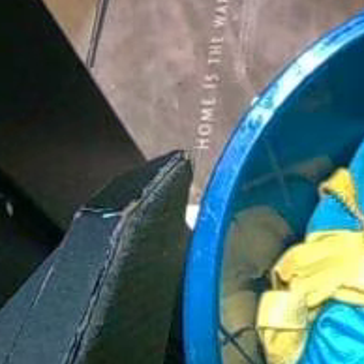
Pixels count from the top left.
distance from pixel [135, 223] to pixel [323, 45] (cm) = 28.5
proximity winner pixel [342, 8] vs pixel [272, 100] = pixel [272, 100]
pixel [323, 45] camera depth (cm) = 36.2
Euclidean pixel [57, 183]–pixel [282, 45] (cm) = 63.8
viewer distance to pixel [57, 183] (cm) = 39.9
